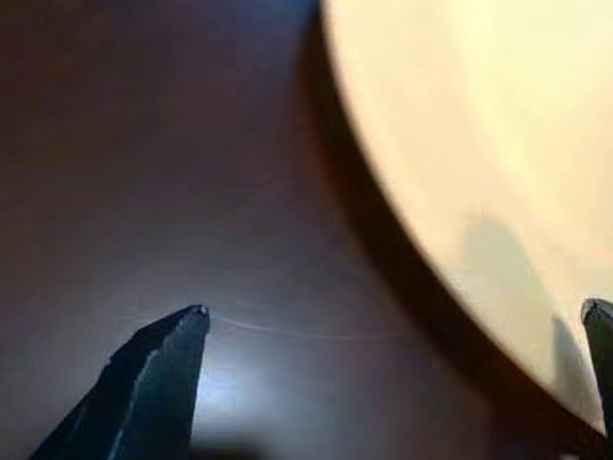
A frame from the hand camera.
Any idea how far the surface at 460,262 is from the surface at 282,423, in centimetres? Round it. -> 4 cm
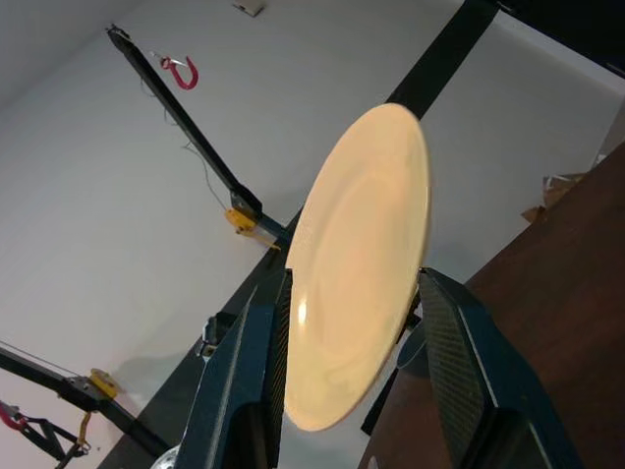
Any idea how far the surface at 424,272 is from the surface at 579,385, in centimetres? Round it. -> 29 cm
